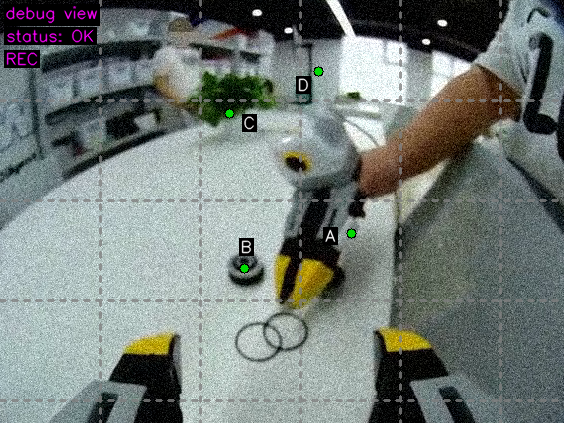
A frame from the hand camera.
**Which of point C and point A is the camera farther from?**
point C

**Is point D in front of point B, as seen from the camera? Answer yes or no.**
no

